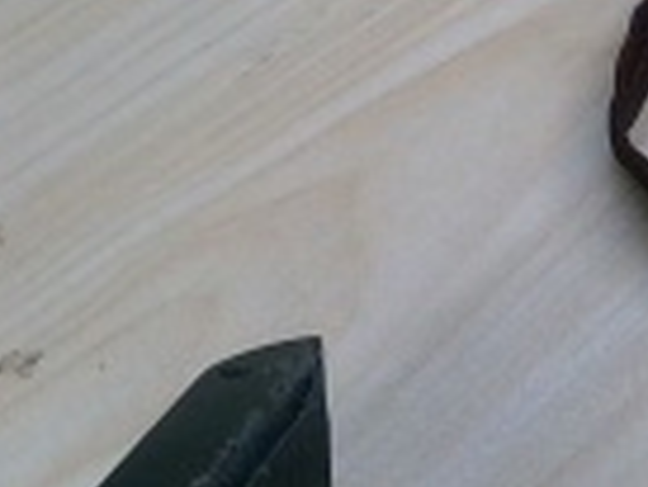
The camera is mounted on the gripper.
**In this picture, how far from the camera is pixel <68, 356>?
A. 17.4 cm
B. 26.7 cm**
A

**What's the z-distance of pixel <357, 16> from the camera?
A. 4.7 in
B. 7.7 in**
B

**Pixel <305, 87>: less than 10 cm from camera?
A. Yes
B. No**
B

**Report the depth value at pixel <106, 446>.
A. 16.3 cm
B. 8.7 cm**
A

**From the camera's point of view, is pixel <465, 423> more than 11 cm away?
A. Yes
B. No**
A

